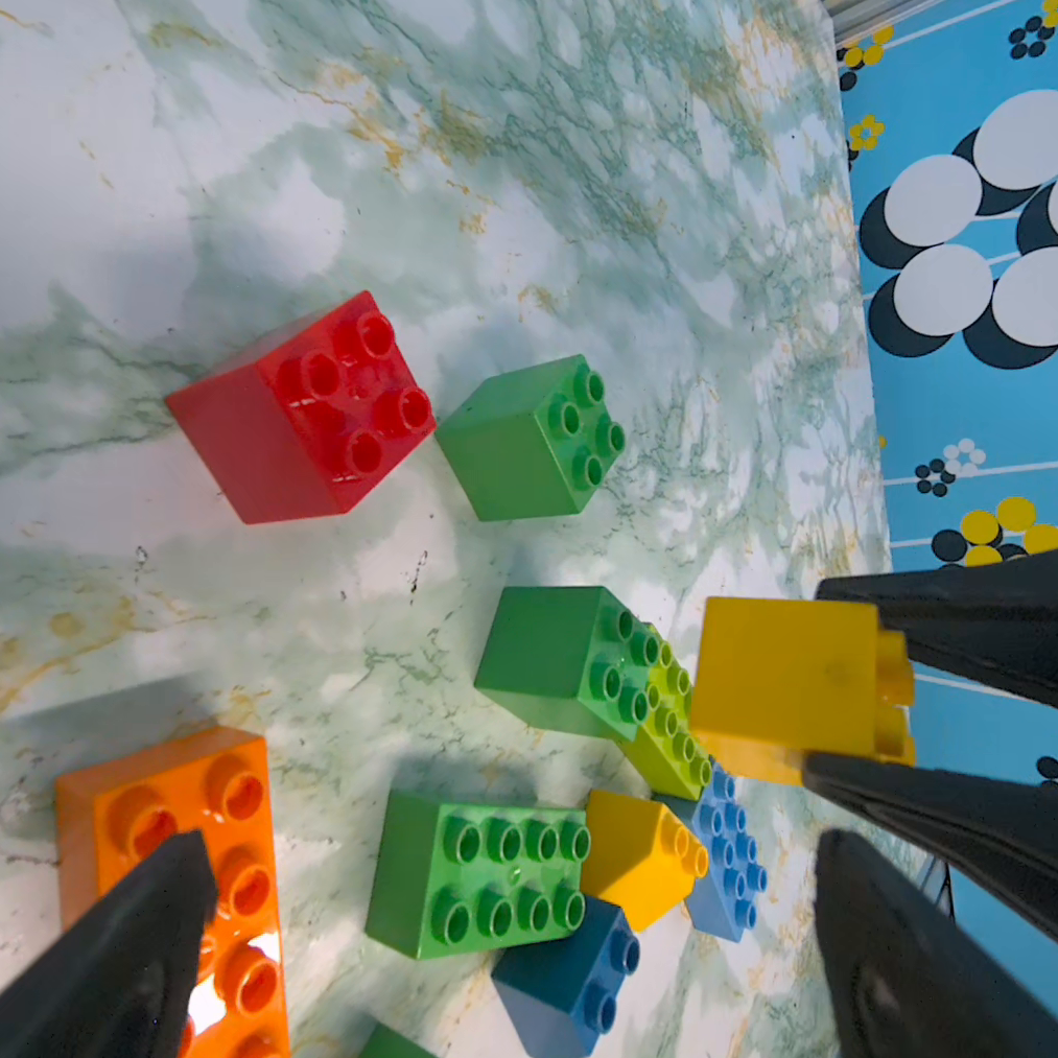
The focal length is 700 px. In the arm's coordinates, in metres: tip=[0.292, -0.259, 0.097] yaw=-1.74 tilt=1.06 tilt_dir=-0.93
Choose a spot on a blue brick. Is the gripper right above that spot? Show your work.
Blue brick: pixel (560, 979)
Spot straight below the gripper: (250, 807)
Offset right in the picture ≈ 0.100 m
Offset up in the picture ≈ -0.058 m
Picture right, in the arm's axes = (cos(yaw), sin(yaw)) = (cos(-1.74), sin(-1.74)) = (-0.168, -0.986)
Picture up, in the arm's axes = (-sin(yaw), cos(yaw)) = (0.986, -0.168)
Move = offset right * picture right + offset up * picture up = 0.100 * (-0.168, -0.986) + (-0.058) * (0.986, -0.168) = (-0.074, -0.089) m
New position = tip + move = (0.292, -0.259) + (-0.074, -0.089) = (0.218, -0.348) m
Distance to move = sqrt((-0.074)^2 + (-0.089)^2) = 0.116 m
Lined up (within 0.02 m)? 0.116 >= 0.02, so no
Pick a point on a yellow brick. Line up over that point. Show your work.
Yellow brick: pixel (643, 866)
Spot straight below the gripper: (250, 807)
Offset right in the picture ≈ 0.139 m
Offset up in the picture ≈ -0.038 m
Picture right, in the arm's axes = (cos(yaw), sin(yaw)) = (cos(-1.74), sin(-1.74)) = (-0.168, -0.986)
Picture up, in the arm's axes = (-sin(yaw), cos(yaw)) = (0.986, -0.168)
Move = offset right * picture right + offset up * picture up = 0.139 * (-0.168, -0.986) + (-0.038) * (0.986, -0.168) = (-0.061, -0.131) m
New position = tip + move = (0.292, -0.259) + (-0.061, -0.131) = (0.231, -0.390) m
Distance to move = sqrt((-0.061)^2 + (-0.131)^2) = 0.145 m
Lined up already (within 0.02 m)? 0.145 >= 0.02, so no
